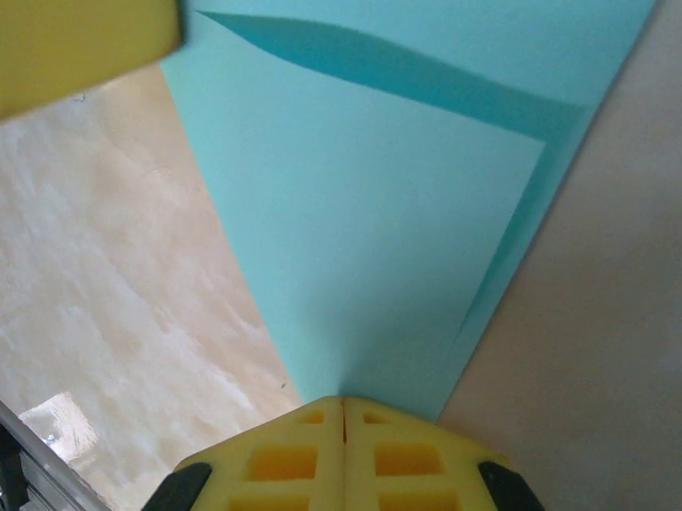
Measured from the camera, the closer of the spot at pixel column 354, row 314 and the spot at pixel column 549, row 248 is the spot at pixel column 549, row 248.
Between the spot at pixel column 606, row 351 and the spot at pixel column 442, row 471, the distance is three centimetres.
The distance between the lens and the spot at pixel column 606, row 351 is six centimetres.
